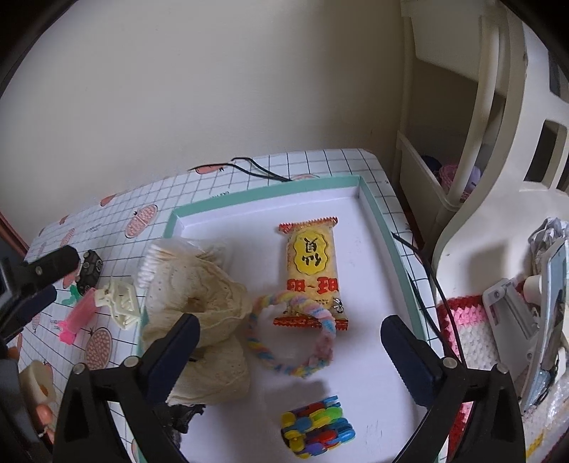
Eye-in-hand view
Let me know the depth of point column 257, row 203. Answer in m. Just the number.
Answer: 0.25
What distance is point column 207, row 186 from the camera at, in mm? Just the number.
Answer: 311
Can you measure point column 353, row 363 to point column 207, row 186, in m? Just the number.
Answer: 0.30
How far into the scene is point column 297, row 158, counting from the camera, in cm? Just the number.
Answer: 31
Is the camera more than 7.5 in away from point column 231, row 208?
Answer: yes
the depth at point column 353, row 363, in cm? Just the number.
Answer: 15
